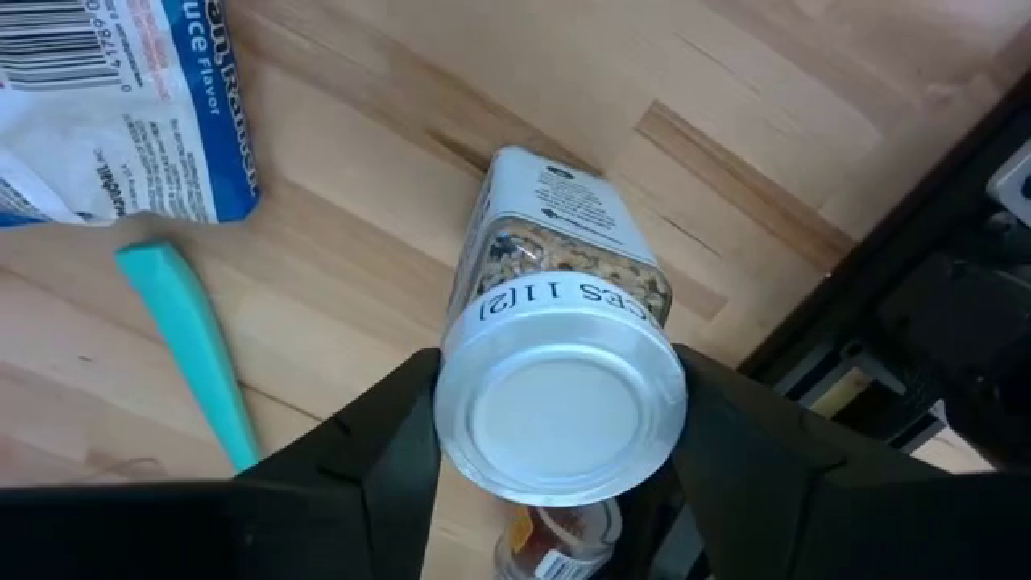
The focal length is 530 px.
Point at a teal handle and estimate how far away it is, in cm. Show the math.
Pixel: (186, 347)
Edges: (176, 363), (222, 337)
Size in pixels = √((222 − 176)² + (363 − 337)²) = 53 px
Actual size ≈ 2.0 cm
Distance = focal length × actual size / size in pixels = 530 × 2.0 / 53 = 20.0 cm
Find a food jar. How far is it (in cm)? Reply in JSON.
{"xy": [564, 347], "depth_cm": 8.5}
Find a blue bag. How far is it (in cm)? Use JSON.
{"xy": [129, 105], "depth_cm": 13.4}
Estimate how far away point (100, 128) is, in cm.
13.4
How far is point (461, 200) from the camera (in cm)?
18.5
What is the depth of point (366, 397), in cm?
8.2
